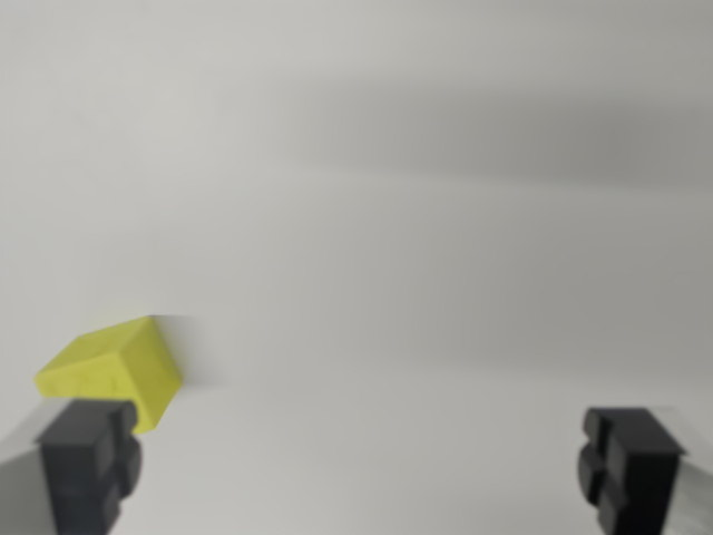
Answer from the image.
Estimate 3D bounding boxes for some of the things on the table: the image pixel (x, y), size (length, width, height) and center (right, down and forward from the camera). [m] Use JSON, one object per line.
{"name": "yellow block", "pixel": [132, 360], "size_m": [0.061, 0.054, 0.052], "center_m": [-0.153, 0.068, 0.360]}

